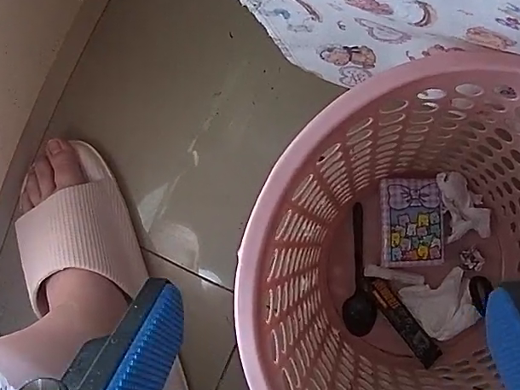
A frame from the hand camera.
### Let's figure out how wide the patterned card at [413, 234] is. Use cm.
Best guess: 5.4 cm.

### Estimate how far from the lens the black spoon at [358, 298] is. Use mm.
That's 437 mm.

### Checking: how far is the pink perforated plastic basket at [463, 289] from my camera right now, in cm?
The camera is 43.0 cm from the pink perforated plastic basket at [463, 289].

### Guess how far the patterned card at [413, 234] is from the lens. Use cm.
Estimated at 42.1 cm.

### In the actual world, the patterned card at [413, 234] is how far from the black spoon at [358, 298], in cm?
~7.5 cm

